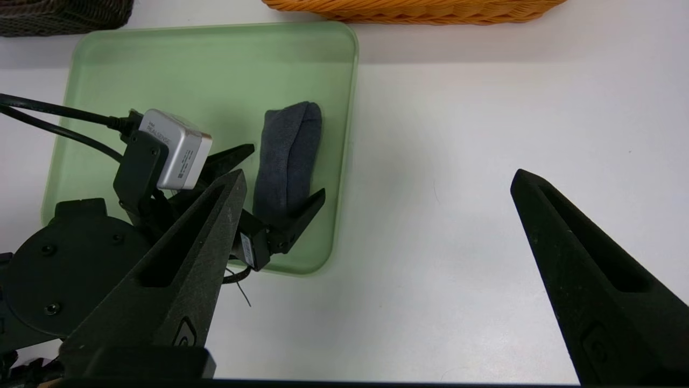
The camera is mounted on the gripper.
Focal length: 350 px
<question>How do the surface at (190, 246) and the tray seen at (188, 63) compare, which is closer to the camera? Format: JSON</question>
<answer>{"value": "surface at (190, 246)"}</answer>
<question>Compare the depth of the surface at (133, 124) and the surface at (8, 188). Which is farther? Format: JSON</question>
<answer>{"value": "surface at (8, 188)"}</answer>
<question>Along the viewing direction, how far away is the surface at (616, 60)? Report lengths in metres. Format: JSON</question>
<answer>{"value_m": 0.313}</answer>
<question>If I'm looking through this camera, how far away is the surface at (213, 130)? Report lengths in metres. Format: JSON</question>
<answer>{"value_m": 0.399}</answer>
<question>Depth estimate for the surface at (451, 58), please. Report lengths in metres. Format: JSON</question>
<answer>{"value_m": 0.349}</answer>
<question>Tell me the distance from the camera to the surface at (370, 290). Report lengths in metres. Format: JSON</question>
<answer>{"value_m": 0.335}</answer>
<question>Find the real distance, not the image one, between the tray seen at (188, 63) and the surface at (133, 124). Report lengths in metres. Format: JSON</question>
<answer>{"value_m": 0.222}</answer>
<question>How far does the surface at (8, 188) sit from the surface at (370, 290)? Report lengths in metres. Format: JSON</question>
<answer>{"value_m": 0.506}</answer>
